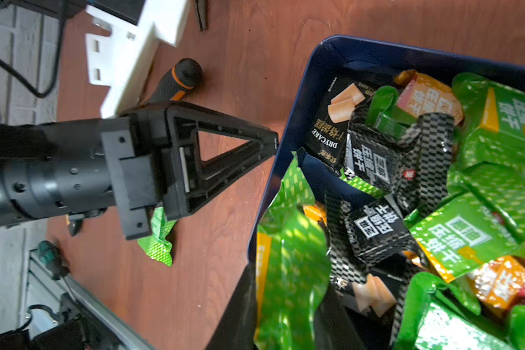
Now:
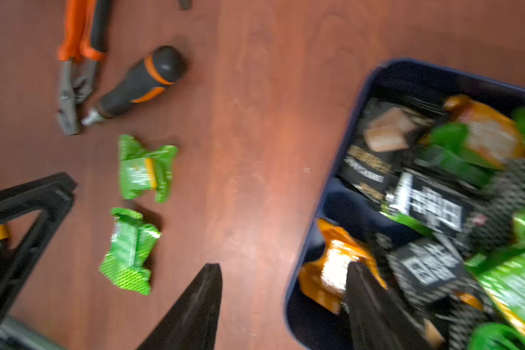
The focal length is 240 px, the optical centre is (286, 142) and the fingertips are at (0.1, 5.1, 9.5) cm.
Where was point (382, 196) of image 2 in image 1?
[338, 161]
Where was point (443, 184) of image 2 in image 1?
[372, 140]
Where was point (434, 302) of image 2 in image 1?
[380, 258]
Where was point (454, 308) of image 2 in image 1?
[407, 270]
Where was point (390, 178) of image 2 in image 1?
[342, 144]
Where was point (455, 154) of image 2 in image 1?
[389, 115]
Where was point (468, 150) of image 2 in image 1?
[402, 112]
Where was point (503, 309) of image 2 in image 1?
[429, 257]
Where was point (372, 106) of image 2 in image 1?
[334, 85]
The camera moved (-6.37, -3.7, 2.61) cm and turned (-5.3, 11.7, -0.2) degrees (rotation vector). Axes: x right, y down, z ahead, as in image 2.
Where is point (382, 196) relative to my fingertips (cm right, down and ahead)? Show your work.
In image 1: (338, 161)
Lens distortion: small
Corrected for the turn = (338, 161) rotated by (5.3, -11.7, 0.2) degrees = (288, 139)
Shift in x = 288 − 382 = -94 px
Pixels from centre = 288 − 286 = 2 px
Depth = (focal length × move right − pixels from centre × move ahead) ÷ shift = (240 × (-6.37) − 2 × 2.61) ÷ (-94) = (-1528.8 − 5.22) ÷ (-94) = -1534.02 ÷ (-94) = 16.3 cm
Right of the camera ≈ 6.6 cm
Down from the camera ≈ 3.5 cm
From the fingertips = (right, down, depth) − fingertips = (6.6, 3.5, 16.3) − (0.1, 5.1, 9.5) = (6.5, -1.6, 6.8) cm
Between the fingers? no
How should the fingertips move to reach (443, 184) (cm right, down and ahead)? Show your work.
In image 1: (372, 140)
Lens distortion: small
Corrected for the turn = (372, 140) rotated by (5.3, -11.7, 0.2) degrees = (320, 118)
Shift in x = 320 − 443 = -123 px
Pixels from centre = 320 − 286 = 34 px
Depth = (focal length × move right − pixels from centre × move ahead) ÷ shift = (240 × (-6.37) − 34 × 2.61) ÷ (-123) = (-1528.8 − 88.74) ÷ (-123) = -1617.54 ÷ (-123) = 13.2 cm
Right of the camera = (x − centre x) × depth ÷ focal length = (443 − 286) × 13.2 ÷ 240 = 8.6 cm
Down from the camera = (y − centre y) × depth ÷ focal length = (184 − 142) × 13.2 ÷ 240 = 2.3 cm
From the fingertips = (right, down, depth) − fingertips = (8.6, 2.3, 13.2) − (0.1, 5.1, 9.5) = (8.5, -2.8, 3.7) cm
Between the fingers? no
